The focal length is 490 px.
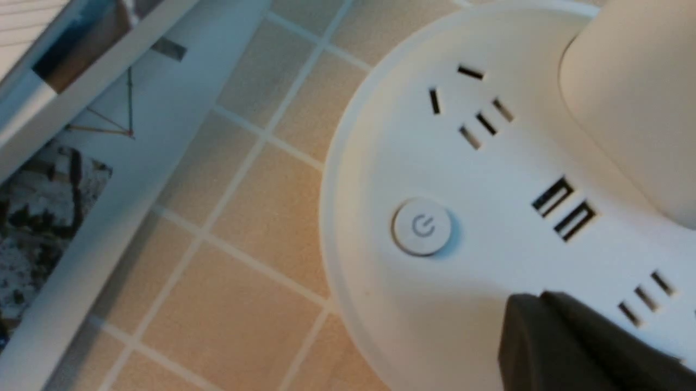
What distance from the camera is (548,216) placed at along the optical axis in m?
0.13

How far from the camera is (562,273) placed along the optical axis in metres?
0.13

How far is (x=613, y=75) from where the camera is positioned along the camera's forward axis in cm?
11.5

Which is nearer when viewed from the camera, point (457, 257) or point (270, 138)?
point (457, 257)

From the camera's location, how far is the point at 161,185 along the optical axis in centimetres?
15.8

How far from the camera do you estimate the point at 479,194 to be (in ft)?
0.43

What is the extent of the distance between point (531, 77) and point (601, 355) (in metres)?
0.08

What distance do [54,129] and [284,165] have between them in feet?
0.21

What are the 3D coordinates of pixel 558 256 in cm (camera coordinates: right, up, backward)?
(5.2, -1.3, -12.9)

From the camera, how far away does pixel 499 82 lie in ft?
0.45

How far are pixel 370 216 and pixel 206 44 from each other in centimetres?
8.6

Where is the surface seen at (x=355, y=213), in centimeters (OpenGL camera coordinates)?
(-0.1, -0.2, -13.1)

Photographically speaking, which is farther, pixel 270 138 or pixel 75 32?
pixel 270 138

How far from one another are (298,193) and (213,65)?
0.170 ft

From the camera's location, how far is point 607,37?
0.11 metres

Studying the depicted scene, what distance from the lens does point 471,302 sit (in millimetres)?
126

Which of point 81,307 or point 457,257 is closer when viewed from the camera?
point 457,257

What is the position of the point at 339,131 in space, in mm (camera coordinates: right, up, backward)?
(-5, 21, -138)

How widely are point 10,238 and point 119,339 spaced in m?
0.05

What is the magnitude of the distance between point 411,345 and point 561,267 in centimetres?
4.4

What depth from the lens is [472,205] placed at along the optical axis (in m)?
0.13
